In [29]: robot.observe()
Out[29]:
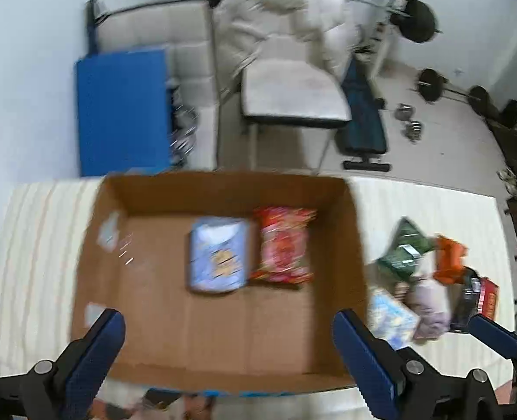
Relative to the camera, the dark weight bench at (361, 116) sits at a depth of one hundred fifty-five centimetres.
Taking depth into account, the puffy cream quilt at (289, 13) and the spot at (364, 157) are ninety-three centimetres apart.
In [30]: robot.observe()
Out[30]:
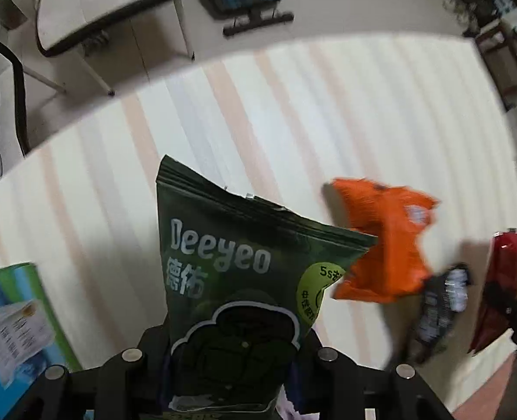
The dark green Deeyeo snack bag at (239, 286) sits seven centimetres from the camera.
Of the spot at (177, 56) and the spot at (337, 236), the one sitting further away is the spot at (177, 56).
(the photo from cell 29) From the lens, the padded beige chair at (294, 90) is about one hundred seventeen centimetres away.
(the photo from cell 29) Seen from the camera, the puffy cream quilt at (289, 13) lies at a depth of one hundred centimetres.
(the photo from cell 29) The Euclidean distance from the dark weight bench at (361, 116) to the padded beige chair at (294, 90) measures sixty-three centimetres.
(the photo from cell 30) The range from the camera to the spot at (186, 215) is seven centimetres.
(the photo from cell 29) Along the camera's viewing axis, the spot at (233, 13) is one hundred centimetres out.
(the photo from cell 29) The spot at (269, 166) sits one hundred thirty-eight centimetres from the camera.
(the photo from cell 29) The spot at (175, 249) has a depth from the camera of forty-nine centimetres.
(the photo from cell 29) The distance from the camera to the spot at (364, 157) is one hundred fifty centimetres.
